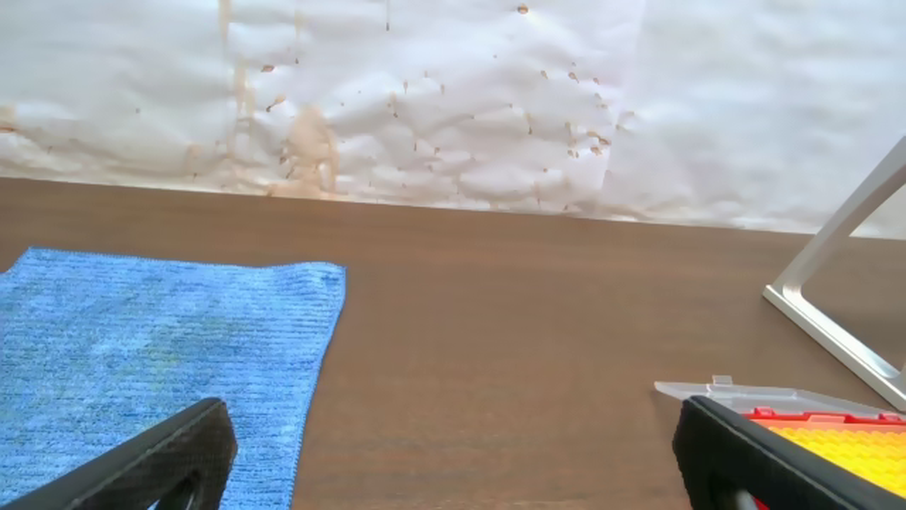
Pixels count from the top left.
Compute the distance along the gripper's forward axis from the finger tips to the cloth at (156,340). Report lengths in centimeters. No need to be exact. Approx. 20 cm
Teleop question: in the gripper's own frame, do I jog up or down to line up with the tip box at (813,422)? Down
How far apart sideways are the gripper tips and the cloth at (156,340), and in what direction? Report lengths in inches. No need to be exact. 9 in to the left
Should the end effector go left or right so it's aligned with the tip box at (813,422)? Right
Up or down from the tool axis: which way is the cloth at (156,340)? Down
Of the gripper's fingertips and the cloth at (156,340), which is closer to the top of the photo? The cloth at (156,340)
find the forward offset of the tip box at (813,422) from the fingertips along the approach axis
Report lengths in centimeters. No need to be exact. Approx. 12 cm
